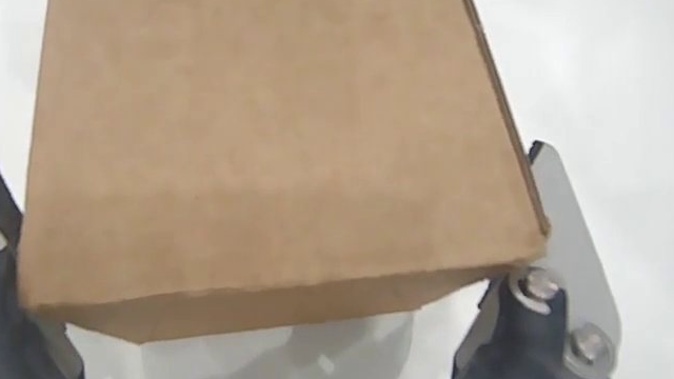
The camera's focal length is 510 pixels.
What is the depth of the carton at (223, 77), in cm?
9.3
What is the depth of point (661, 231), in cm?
15.6
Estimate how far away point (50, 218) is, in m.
0.08
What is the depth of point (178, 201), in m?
0.08
